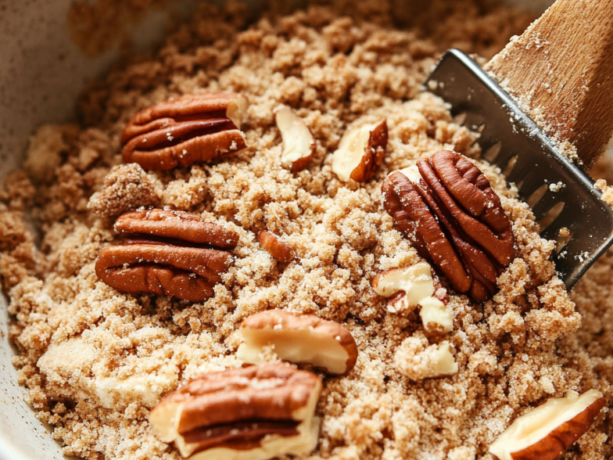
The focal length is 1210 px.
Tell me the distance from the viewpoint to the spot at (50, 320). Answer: 9.5 in
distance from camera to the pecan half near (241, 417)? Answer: 8.4 in
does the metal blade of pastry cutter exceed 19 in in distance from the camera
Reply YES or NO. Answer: NO
